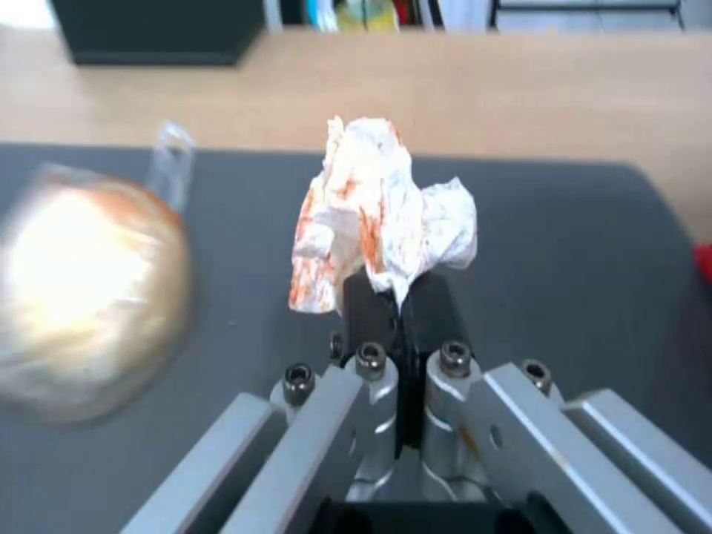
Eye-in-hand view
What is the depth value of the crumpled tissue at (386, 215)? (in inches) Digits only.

4.8

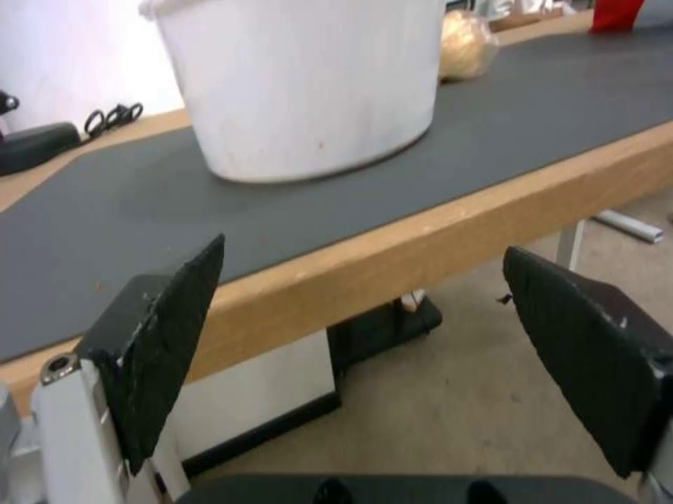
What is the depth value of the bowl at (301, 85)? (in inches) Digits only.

7.5

